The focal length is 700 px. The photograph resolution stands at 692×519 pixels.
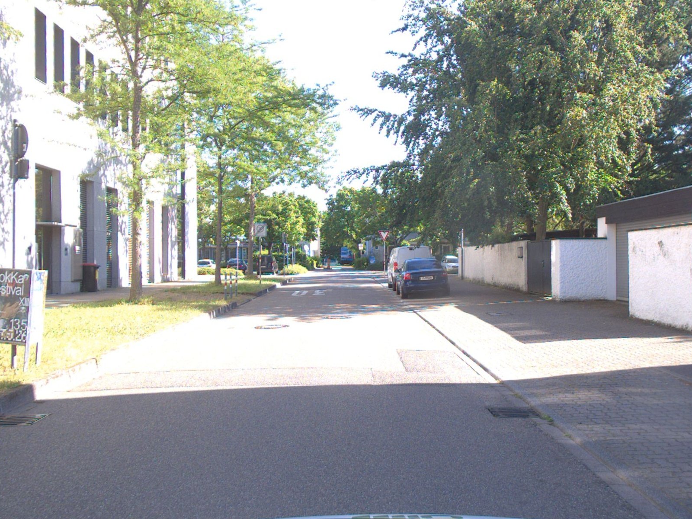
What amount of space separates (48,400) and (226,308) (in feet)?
42.5

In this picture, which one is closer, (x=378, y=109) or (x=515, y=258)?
(x=378, y=109)

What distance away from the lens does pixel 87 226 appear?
94.1ft

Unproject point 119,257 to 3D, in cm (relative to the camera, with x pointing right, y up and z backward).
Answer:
(-1021, 6, -3183)

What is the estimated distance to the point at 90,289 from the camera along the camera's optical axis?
2756cm

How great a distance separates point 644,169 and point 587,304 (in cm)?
875

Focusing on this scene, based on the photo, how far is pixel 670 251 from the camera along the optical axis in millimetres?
13710

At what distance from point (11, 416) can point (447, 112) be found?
16484 mm

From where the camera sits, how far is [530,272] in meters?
24.5

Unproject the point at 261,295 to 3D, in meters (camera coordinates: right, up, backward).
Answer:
(-3.54, -1.43, -29.44)

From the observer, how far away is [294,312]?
19.6 meters

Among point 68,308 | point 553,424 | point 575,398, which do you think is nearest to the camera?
point 553,424

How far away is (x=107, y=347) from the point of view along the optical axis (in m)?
11.2

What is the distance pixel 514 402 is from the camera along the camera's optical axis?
7.55m

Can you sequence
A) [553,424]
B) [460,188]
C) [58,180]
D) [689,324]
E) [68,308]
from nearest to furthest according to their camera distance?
[553,424] → [689,324] → [68,308] → [460,188] → [58,180]

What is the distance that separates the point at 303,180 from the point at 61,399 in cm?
3759

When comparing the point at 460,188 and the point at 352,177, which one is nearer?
the point at 460,188

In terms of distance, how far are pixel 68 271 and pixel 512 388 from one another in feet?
70.4

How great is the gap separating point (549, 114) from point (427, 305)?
10.4 metres

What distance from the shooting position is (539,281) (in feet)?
77.3

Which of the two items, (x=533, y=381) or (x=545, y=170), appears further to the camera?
(x=545, y=170)

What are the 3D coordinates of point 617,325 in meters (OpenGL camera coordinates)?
(5.54, -1.27, -14.07)

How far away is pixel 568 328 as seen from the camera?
13787mm
